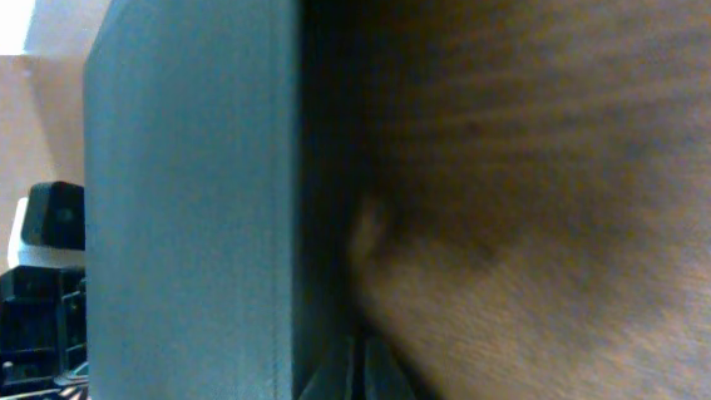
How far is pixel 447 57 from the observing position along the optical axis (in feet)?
0.376

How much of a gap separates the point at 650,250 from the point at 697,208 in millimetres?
13

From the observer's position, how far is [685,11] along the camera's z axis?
7.6 centimetres

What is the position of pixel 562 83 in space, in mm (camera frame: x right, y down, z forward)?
(48, -27, 94)

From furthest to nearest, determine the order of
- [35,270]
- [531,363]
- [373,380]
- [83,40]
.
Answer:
[83,40], [35,270], [531,363], [373,380]

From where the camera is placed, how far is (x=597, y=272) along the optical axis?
0.097m

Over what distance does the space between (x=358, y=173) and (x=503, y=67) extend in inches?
2.52

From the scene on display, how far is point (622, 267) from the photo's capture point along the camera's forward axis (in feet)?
0.306

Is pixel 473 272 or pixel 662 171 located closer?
pixel 662 171

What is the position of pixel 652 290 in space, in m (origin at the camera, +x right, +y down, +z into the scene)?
(0.067, 0.020, 0.090)

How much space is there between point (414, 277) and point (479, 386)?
0.041 metres

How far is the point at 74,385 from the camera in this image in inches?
9.26

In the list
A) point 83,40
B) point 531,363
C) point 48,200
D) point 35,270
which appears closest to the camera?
point 531,363

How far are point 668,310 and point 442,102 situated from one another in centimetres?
7.5

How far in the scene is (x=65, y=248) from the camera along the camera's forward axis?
268 mm

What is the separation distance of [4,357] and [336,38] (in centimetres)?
24.2

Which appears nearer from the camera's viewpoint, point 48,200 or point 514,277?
point 514,277

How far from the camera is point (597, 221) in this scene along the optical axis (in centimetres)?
9.5

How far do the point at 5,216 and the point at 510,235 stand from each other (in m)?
0.882

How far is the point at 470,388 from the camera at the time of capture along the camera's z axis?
0.441ft

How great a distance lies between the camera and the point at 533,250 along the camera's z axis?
108 mm

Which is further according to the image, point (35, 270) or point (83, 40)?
point (83, 40)

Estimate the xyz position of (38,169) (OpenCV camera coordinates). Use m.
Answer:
(-0.575, -0.054, 0.736)
